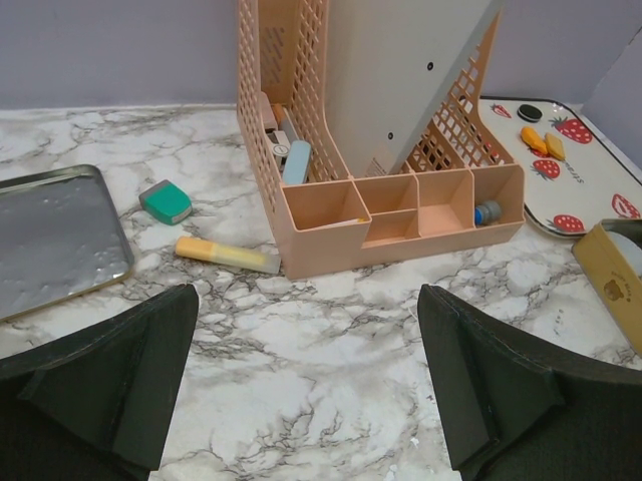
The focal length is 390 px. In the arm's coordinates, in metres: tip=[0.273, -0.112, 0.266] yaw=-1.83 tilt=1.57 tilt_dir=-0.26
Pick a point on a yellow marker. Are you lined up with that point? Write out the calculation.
Yellow marker: pixel (193, 248)
Spot straight below the gripper: (267, 452)
Error right in the image ≈ -0.101 m
Error up in the image ≈ 0.198 m
Image right, in the arm's axes = (cos(yaw), sin(yaw)) = (cos(-1.83), sin(-1.83)) = (-0.256, -0.967)
Image up, in the arm's axes = (-sin(yaw), cos(yaw)) = (0.967, -0.256)
Move = error right × image right + error up × image up = -0.101 × (-0.256, -0.967) + 0.198 × (0.967, -0.256) = (0.217, 0.047) m
Target = tip + move = (0.273, -0.112) + (0.217, 0.047) = (0.490, -0.065) m
Length of the move = √(0.217² + 0.047²) = 0.222 m
Lined up (within 0.02 m)? 0.222 ≥ 0.02, so no
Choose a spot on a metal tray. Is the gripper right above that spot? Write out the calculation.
Metal tray: pixel (65, 250)
Spot straight below the gripper: (267, 452)
Error right in the image ≈ -0.237 m
Error up in the image ≈ 0.189 m
Image right, in the arm's axes = (cos(yaw), sin(yaw)) = (cos(-1.83), sin(-1.83)) = (-0.256, -0.967)
Image up, in the arm's axes = (-sin(yaw), cos(yaw)) = (0.967, -0.256)
Move = error right × image right + error up × image up = -0.237 × (-0.256, -0.967) + 0.189 × (0.967, -0.256) = (0.243, 0.181) m
Target = tip + move = (0.273, -0.112) + (0.243, 0.181) = (0.516, 0.069) m
Length of the move = √(0.243² + 0.181²) = 0.303 m
Lined up (within 0.02 m)? 0.303 ≥ 0.02, so no
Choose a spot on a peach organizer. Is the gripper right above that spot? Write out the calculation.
Peach organizer: pixel (415, 212)
Spot straight below the gripper: (267, 452)
Error right in the image ≈ 0.151 m
Error up in the image ≈ 0.251 m
Image right, in the arm's axes = (cos(yaw), sin(yaw)) = (cos(-1.83), sin(-1.83)) = (-0.256, -0.967)
Image up, in the arm's axes = (-sin(yaw), cos(yaw)) = (0.967, -0.256)
Move = error right × image right + error up × image up = 0.151 × (-0.256, -0.967) + 0.251 × (0.967, -0.256) = (0.204, -0.210) m
Target = tip + move = (0.273, -0.112) + (0.204, -0.210) = (0.477, -0.322) m
Length of the move = √(0.204² + (-0.210)²) = 0.293 m
Lined up (within 0.02 m)? 0.293 ≥ 0.02, so no
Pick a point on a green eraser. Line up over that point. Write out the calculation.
Green eraser: pixel (168, 204)
Spot straight below the gripper: (267, 452)
Error right in the image ≈ -0.143 m
Error up in the image ≈ 0.257 m
Image right, in the arm's axes = (cos(yaw), sin(yaw)) = (cos(-1.83), sin(-1.83)) = (-0.256, -0.967)
Image up, in the arm's axes = (-sin(yaw), cos(yaw)) = (0.967, -0.256)
Move = error right × image right + error up × image up = -0.143 × (-0.256, -0.967) + 0.257 × (0.967, -0.256) = (0.285, 0.072) m
Target = tip + move = (0.273, -0.112) + (0.285, 0.072) = (0.558, -0.040) m
Length of the move = √(0.285² + 0.072²) = 0.294 m
Lined up before moving (within 0.02 m)? 0.294 ≥ 0.02, so no
